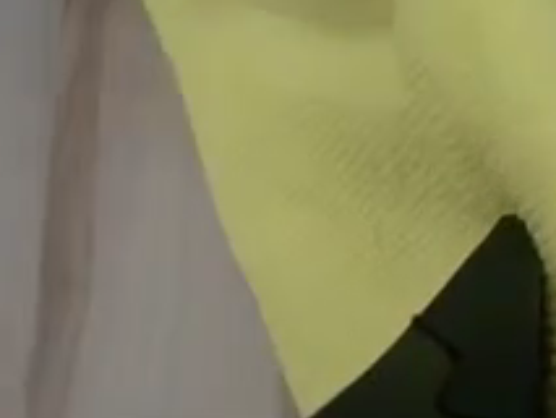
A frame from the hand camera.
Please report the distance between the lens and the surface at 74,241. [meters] 0.191 m
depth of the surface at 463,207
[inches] 5.1 in
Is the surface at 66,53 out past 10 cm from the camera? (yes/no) yes
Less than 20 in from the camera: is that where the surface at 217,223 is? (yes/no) yes
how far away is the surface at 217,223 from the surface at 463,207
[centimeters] 7.1 cm
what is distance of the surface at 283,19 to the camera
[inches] 6.4 in
